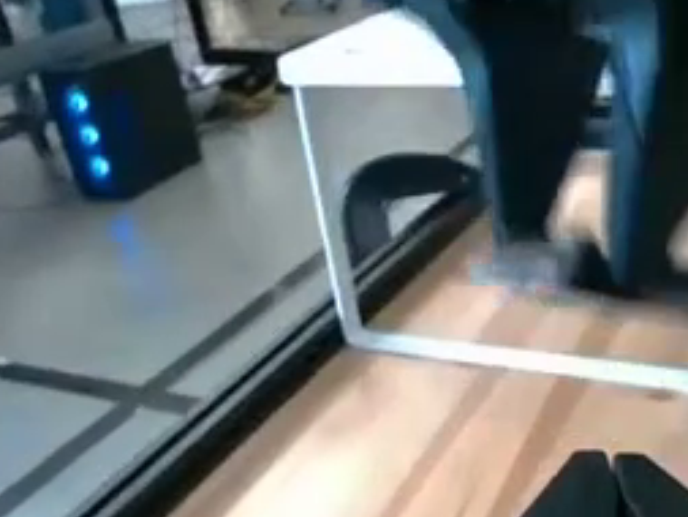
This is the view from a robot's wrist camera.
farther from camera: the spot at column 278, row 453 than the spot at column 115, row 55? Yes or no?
no

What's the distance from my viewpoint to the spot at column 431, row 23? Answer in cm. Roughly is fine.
25

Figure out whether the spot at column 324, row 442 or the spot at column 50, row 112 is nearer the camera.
spot at column 324, row 442

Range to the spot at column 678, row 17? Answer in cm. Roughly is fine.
18

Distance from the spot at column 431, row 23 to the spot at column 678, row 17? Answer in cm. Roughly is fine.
8

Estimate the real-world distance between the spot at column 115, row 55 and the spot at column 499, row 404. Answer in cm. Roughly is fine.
345

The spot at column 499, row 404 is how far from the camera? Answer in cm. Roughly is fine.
41

